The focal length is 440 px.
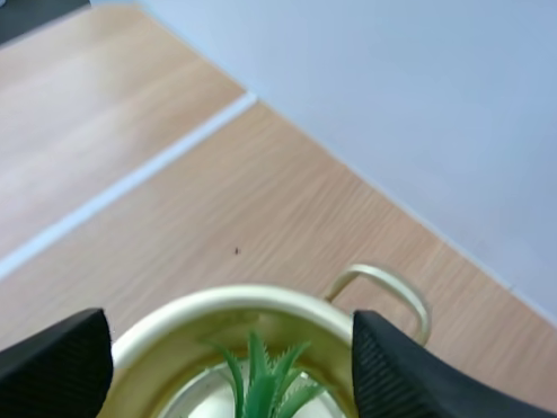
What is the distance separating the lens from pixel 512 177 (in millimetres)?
240

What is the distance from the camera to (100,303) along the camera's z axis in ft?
0.97

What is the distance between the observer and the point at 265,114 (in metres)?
0.39

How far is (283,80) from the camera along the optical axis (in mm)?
356

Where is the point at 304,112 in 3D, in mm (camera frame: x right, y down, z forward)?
(22, -80, 362)

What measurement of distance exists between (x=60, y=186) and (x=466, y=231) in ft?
1.01

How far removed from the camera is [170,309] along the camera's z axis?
0.22 meters

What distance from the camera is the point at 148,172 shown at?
0.35 metres

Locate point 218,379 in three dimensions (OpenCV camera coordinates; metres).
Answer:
(-0.037, 0.104, 0.266)

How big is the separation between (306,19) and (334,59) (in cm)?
3.2

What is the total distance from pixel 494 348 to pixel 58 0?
1.84 meters

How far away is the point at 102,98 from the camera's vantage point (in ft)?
1.31

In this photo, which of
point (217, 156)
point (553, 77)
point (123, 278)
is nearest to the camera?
point (553, 77)

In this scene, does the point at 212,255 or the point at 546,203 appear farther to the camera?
the point at 212,255

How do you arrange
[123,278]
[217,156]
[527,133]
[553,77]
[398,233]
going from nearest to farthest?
[553,77] → [527,133] → [123,278] → [398,233] → [217,156]

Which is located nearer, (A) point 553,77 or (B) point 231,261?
(A) point 553,77

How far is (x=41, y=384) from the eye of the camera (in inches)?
3.27

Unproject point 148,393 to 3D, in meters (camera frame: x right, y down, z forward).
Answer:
(-0.072, 0.102, 0.240)

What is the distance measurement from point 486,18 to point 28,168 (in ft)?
1.12

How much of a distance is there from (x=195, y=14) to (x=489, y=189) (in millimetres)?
293

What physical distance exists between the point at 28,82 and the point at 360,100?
1.024 ft

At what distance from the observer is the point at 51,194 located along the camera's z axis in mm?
341

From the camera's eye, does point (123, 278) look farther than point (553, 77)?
Yes
